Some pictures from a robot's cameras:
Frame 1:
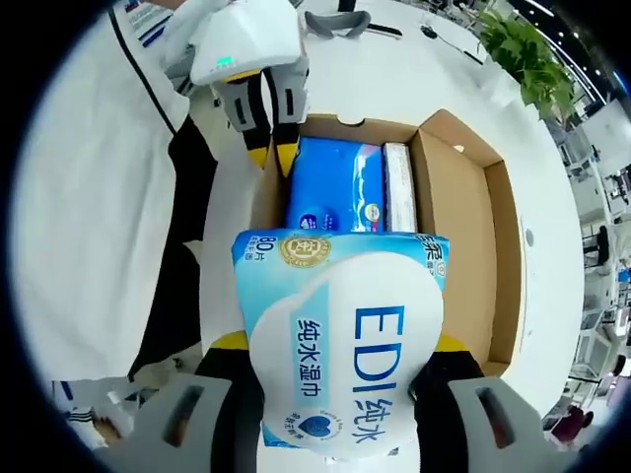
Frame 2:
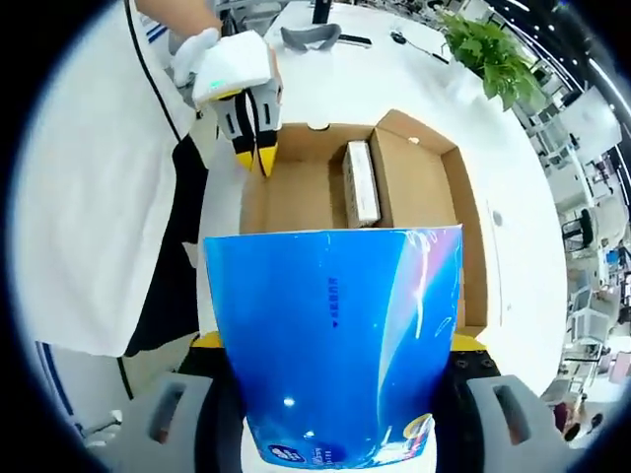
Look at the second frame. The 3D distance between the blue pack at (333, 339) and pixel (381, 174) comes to two hundred seventeen millimetres.
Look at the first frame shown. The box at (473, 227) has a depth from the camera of two hundred four millimetres.
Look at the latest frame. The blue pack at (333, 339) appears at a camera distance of sixty millimetres.
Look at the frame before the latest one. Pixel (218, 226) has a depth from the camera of two hundred forty-three millimetres.
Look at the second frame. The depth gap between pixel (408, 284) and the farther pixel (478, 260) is one hundred ninety millimetres.
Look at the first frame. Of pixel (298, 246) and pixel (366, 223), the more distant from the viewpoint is pixel (366, 223).
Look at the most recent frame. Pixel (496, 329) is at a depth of three hundred ten millimetres.
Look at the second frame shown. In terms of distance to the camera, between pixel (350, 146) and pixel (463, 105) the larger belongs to pixel (463, 105).
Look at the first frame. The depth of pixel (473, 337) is one hundred eighty-seven millimetres.
